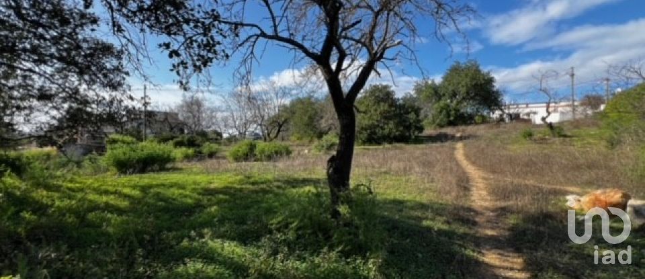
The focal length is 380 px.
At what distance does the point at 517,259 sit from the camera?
14.2 ft

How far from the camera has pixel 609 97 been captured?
11.7 meters

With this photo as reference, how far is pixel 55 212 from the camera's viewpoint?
16.0 ft

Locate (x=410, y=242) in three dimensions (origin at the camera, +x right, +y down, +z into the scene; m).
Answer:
(1.10, 1.28, 4.73)

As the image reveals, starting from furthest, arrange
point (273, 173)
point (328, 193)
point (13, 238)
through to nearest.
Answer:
point (273, 173) → point (328, 193) → point (13, 238)

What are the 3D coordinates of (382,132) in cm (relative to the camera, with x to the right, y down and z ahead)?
(388, -43, 2456)

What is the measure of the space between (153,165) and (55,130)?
7155mm

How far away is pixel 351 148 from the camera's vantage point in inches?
196

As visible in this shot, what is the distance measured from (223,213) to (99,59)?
2.65m

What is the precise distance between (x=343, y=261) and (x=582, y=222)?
3.94 meters

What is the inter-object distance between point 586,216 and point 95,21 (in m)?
7.32

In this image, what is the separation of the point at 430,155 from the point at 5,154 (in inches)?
530

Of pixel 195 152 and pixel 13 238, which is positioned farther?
pixel 195 152

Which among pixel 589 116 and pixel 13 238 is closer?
pixel 13 238

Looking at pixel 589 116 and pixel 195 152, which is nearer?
pixel 195 152

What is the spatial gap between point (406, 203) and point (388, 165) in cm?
584

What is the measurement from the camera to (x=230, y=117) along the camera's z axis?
40.5 m

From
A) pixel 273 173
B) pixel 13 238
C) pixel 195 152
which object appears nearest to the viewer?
pixel 13 238

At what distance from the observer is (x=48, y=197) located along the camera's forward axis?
5.78 meters

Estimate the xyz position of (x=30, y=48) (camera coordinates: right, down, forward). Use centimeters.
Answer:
(-339, -105, 442)

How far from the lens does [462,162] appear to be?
13727mm

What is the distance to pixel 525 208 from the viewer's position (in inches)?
249

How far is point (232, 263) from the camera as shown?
3.59 meters
